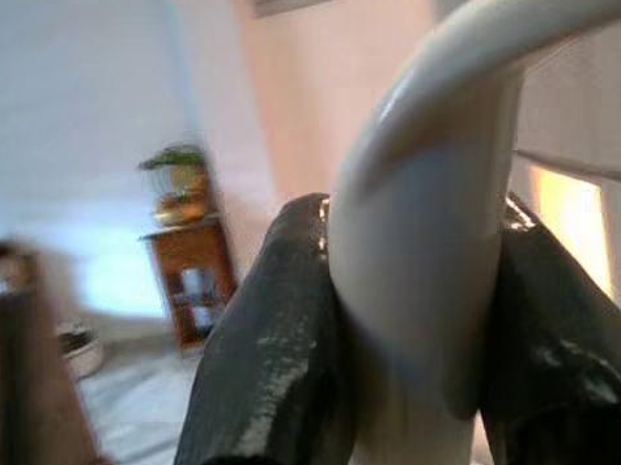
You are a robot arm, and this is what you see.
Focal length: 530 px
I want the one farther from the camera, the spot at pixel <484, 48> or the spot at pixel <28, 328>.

The spot at pixel <28, 328>, I'd say.

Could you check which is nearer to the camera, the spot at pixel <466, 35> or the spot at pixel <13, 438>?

The spot at pixel <466, 35>, I think.

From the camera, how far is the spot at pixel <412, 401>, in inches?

I'd estimate 2.7 inches.

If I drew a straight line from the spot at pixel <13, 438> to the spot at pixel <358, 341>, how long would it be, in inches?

approx 40.3 inches

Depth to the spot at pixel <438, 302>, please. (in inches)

Estimated at 2.4 inches.

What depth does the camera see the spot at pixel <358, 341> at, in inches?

The camera is 2.5 inches from the spot at pixel <358, 341>.

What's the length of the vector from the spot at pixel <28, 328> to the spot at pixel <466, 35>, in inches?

About 40.6 inches apart.

